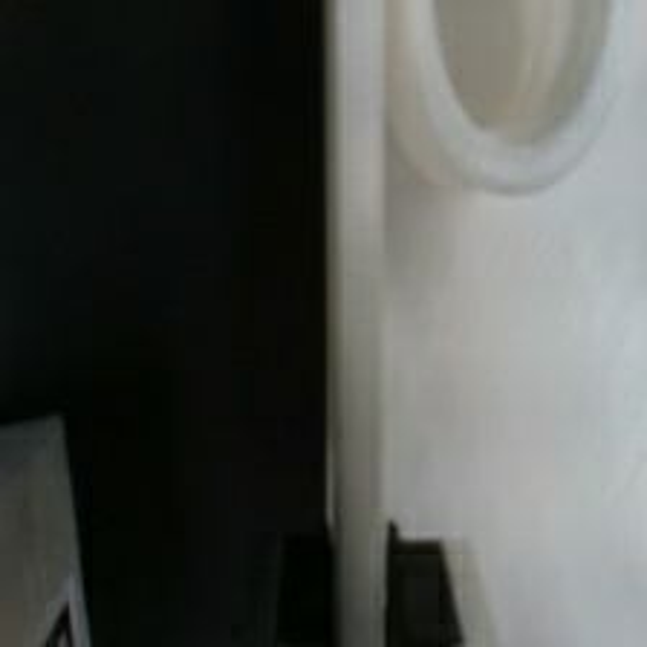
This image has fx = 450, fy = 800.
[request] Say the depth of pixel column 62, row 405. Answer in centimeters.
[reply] 10.0 cm
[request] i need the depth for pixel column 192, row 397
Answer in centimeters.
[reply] 10.1 cm
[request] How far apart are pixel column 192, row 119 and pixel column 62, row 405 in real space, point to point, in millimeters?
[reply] 45 mm
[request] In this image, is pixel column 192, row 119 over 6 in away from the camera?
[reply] nope
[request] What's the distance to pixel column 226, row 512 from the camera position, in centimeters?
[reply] 10.5 cm
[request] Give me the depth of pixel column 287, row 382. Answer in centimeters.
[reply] 10.2 cm
